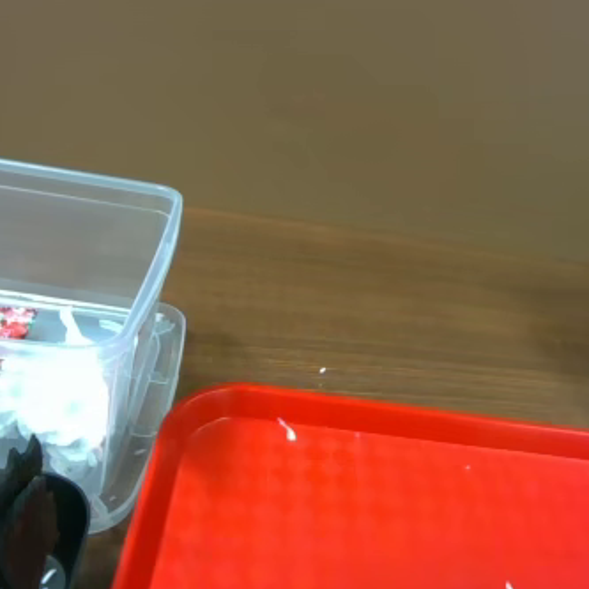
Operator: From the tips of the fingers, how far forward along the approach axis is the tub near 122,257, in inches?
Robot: About 11.0 inches.
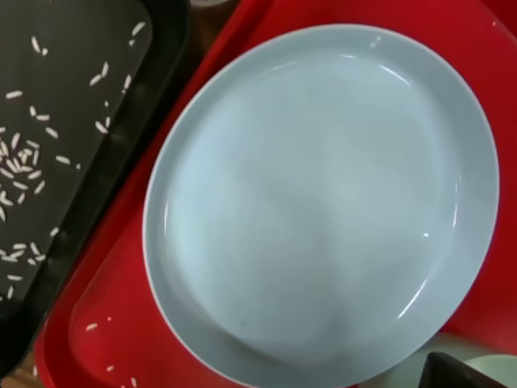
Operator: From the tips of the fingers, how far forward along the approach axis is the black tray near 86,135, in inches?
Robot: About 4.9 inches.
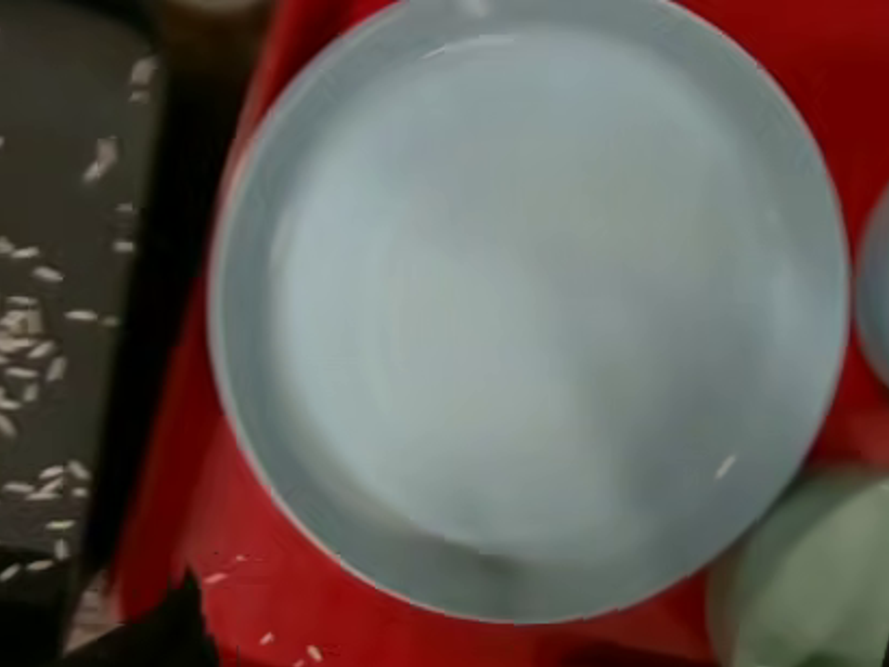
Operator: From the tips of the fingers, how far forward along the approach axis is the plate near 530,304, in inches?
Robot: About 5.4 inches.
